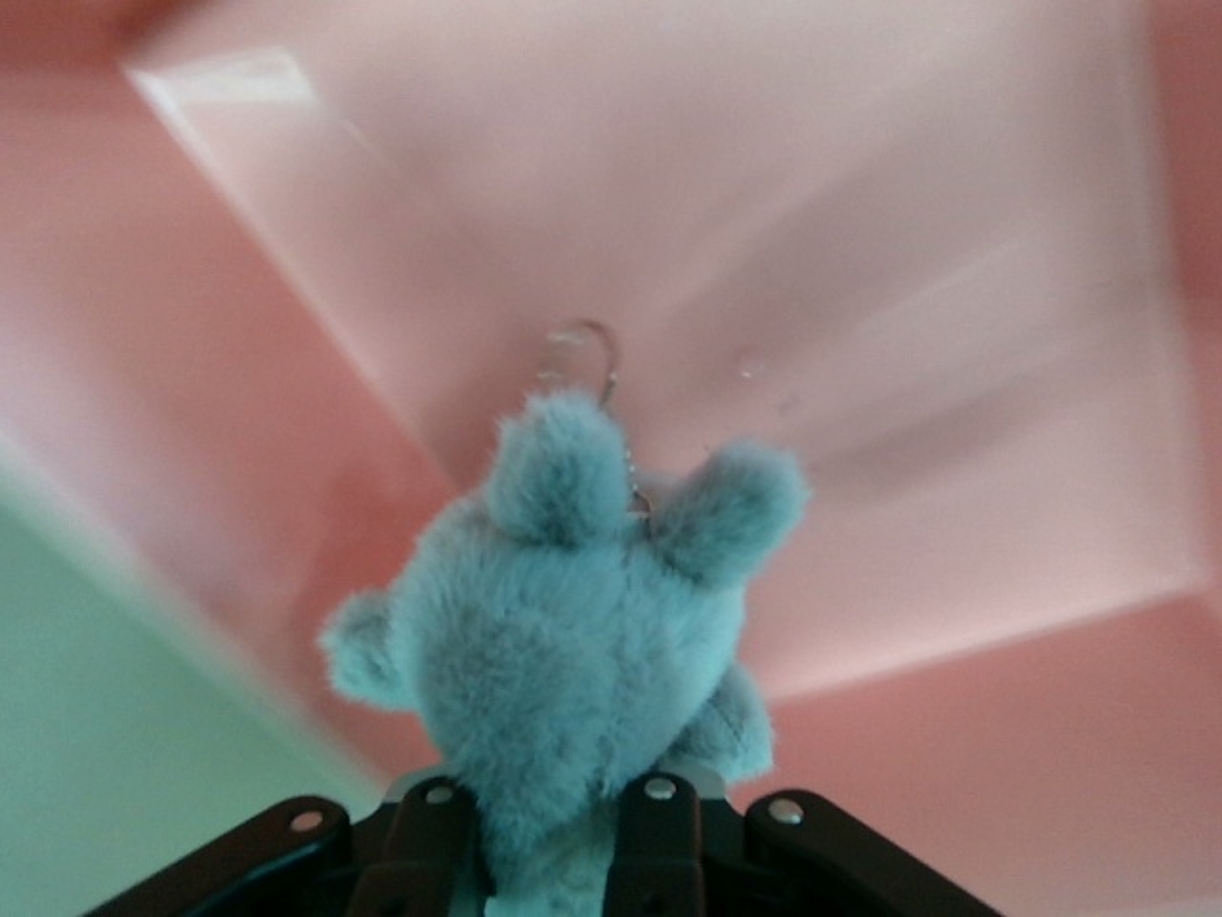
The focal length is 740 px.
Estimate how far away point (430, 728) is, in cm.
12.5
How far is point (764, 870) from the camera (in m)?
0.10
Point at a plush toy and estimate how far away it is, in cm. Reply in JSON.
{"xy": [558, 629], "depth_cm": 12.6}
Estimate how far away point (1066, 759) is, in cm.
23.7
